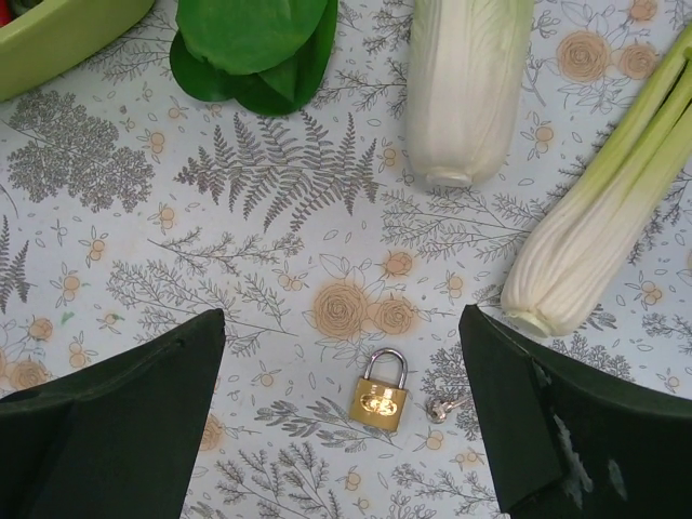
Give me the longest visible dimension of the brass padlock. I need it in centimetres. About 5.6 centimeters.
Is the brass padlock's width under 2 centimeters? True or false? False
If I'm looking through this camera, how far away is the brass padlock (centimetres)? Approximately 30.8 centimeters.
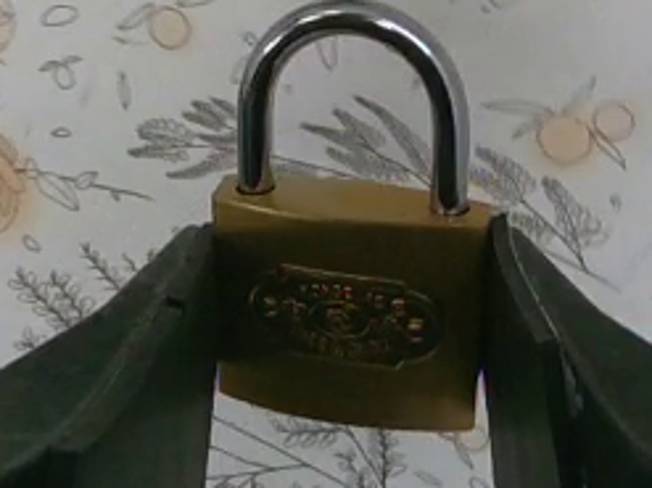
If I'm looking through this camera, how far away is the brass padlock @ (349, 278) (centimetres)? Approximately 13.4 centimeters.
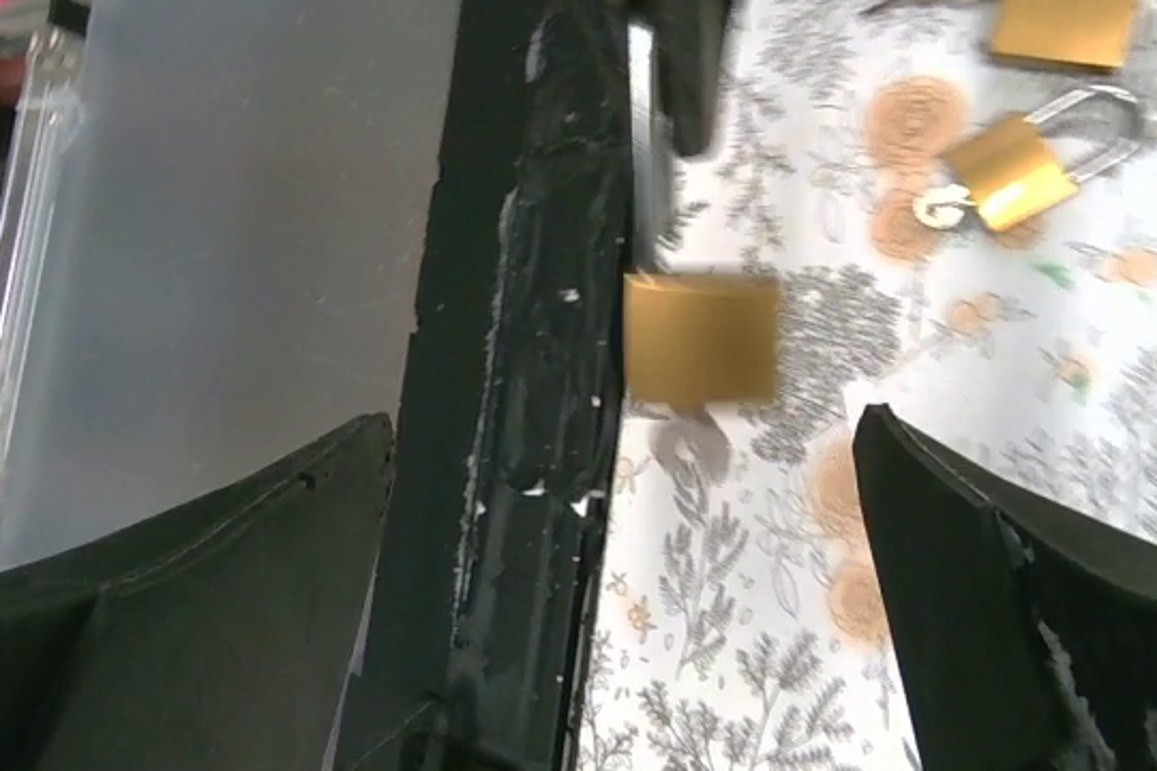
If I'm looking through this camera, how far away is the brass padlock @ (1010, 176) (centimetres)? Approximately 30.2 centimeters.
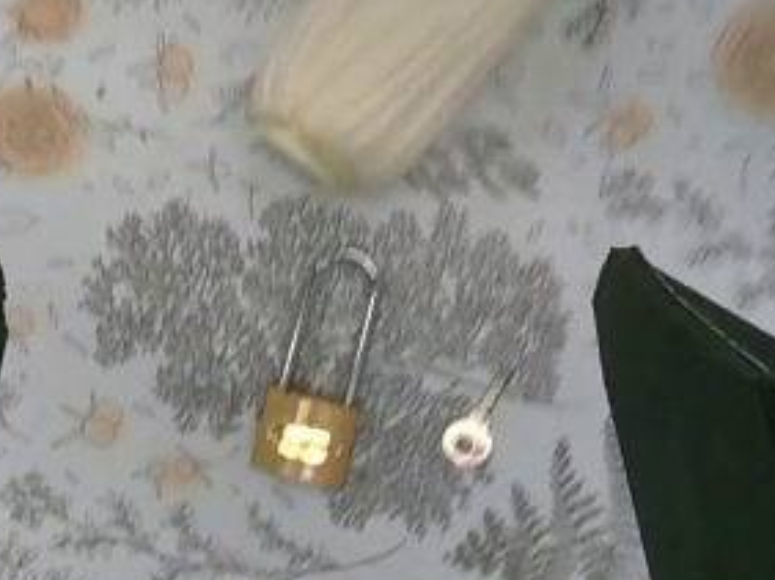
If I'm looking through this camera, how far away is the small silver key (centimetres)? Approximately 34.4 centimeters.
